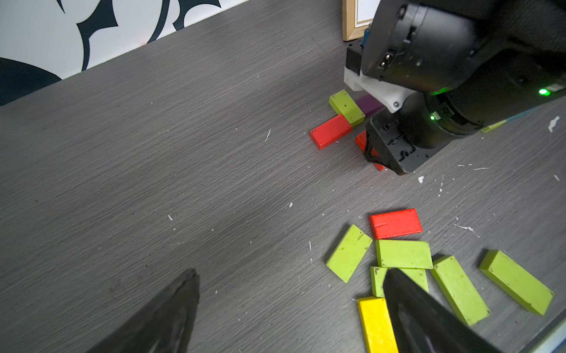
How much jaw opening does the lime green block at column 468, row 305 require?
The real-world width of the lime green block at column 468, row 305 is close to 3.3 cm.
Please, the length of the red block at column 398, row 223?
The estimate for the length of the red block at column 398, row 223 is 6.1 cm.
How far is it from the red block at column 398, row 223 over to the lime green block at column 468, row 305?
As the crow flies, the red block at column 398, row 223 to the lime green block at column 468, row 305 is 10.3 cm.
